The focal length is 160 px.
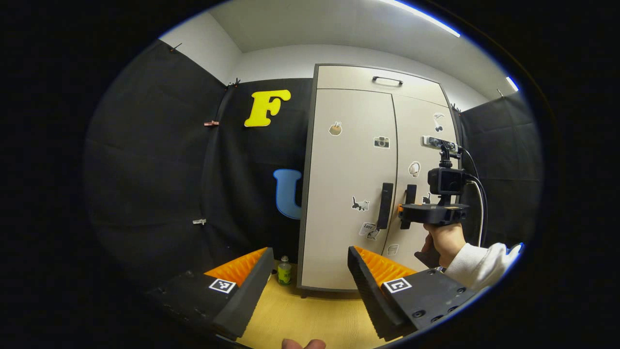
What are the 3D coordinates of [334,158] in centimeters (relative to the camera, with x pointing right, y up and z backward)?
(6.1, 6.2, -45.1)

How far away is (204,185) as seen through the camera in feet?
2.731

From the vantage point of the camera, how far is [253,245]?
0.929 m

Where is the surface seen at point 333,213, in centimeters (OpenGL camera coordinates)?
(6.0, -11.9, -45.3)

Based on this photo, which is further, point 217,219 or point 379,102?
point 217,219

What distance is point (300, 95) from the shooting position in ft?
2.871

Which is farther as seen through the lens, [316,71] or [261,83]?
[261,83]

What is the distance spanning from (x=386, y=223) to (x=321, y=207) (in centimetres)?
19.8

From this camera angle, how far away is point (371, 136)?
43.6cm

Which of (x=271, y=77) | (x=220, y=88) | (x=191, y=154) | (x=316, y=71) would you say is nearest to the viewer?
(x=316, y=71)

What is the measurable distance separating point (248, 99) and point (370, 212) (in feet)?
3.436

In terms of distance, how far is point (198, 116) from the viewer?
685mm

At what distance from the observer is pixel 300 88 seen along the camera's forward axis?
34.64 inches

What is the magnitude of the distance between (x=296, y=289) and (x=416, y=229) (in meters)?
0.645

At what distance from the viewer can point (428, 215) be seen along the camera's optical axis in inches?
8.10

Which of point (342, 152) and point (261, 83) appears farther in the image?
point (261, 83)

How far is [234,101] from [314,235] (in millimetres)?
1072

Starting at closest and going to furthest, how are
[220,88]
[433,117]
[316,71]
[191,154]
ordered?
[433,117] → [316,71] → [191,154] → [220,88]

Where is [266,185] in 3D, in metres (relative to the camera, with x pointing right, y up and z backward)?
(-0.275, -0.055, -0.896)

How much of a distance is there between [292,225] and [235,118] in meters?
0.858

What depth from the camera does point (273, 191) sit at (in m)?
0.894

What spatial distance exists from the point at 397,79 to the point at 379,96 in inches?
5.98

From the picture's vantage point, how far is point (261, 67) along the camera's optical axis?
927 millimetres
